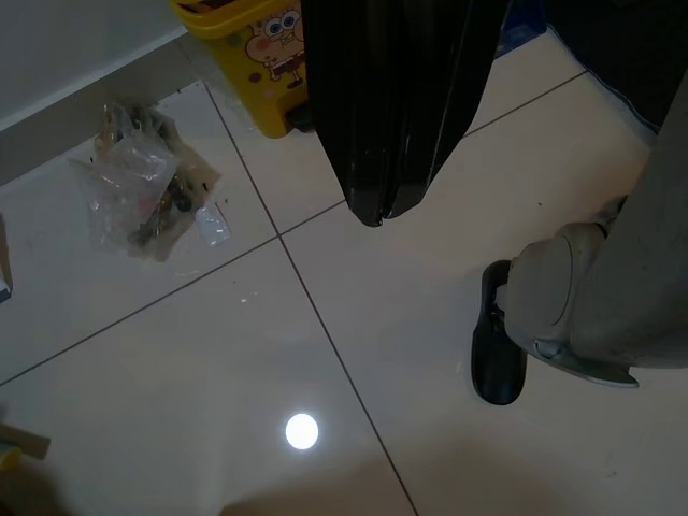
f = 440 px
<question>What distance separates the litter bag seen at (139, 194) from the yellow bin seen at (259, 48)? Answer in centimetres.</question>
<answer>Looks like 30.1 cm.</answer>
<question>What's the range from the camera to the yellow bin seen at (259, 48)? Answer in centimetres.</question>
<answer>Roughly 46.5 cm from the viewpoint.</answer>
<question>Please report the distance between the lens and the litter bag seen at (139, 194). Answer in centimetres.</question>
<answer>Somewhere near 63.6 cm.</answer>
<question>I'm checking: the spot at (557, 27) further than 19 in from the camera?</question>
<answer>yes</answer>
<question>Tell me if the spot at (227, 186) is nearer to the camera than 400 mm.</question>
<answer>no</answer>
